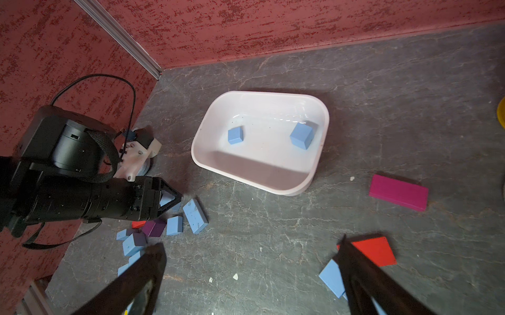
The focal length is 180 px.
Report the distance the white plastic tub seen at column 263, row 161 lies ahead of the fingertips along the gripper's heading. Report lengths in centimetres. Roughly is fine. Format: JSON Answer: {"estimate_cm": 25}
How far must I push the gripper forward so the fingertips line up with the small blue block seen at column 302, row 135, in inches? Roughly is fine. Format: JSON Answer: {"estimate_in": 9}
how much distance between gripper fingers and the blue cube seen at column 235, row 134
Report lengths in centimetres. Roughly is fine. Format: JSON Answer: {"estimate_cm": 31}
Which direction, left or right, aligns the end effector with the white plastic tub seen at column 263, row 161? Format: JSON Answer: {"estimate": "right"}
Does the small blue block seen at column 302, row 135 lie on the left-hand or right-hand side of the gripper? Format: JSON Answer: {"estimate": "right"}
